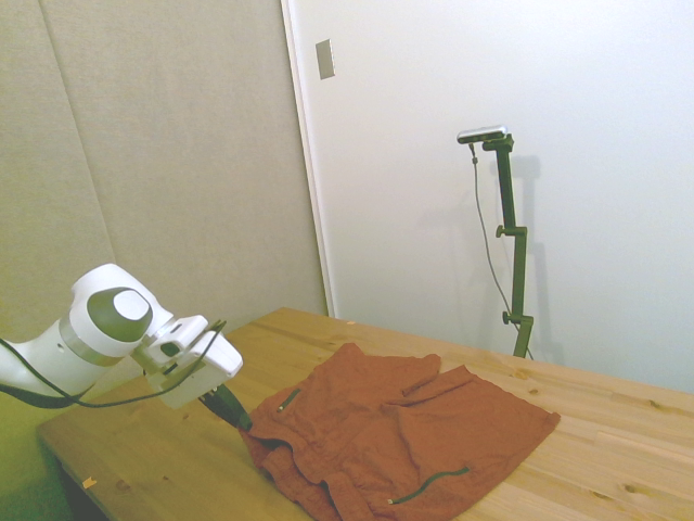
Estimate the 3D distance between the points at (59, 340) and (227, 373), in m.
0.22
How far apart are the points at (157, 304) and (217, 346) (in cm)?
12.5
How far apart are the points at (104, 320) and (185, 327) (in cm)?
12.6
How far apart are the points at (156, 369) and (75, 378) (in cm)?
11.7
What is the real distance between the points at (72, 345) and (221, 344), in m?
0.19
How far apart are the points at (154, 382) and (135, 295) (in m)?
0.19
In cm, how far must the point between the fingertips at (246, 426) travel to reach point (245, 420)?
1.5
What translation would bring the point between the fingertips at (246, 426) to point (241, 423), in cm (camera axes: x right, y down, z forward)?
-0.5, -1.0, -1.8
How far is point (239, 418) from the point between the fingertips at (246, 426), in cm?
2.7
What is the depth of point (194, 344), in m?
0.64
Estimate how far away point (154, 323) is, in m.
0.65
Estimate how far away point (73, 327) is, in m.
0.54
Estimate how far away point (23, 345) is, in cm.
56.2
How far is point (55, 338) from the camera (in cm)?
54.7
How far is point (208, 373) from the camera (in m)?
0.65
